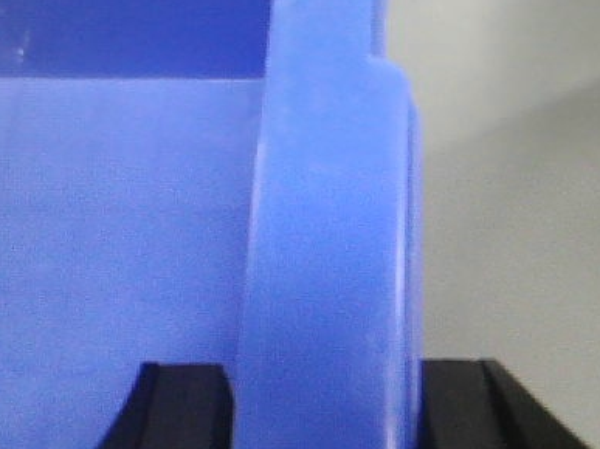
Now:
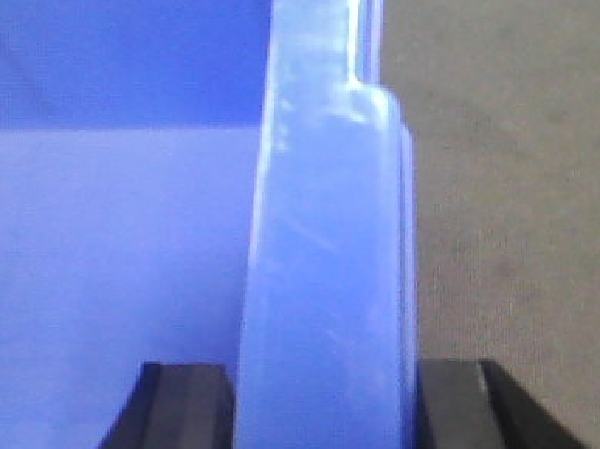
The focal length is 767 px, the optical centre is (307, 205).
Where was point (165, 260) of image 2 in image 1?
[169, 174]
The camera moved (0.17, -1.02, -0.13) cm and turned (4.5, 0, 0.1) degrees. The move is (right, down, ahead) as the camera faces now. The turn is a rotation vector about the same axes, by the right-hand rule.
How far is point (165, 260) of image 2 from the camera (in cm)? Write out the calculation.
Match in image 1: (169, 174)
Lens distortion: small
Without the rotation = (169, 174) rotated by (-4.5, 0, -0.1) degrees = (169, 235)
Parallax in y = 235 − 260 = -25 px
Pixels from centre = 235 − 205 = 30 px
Depth = (focal length × move down − pixels from centre × move ahead) / parallax = (767 × (-1.02) − 30 × (-0.13)) / (-25) = (-782.34 − (-3.9)) / (-25) = -778.44 / (-25) = 31.1 cm
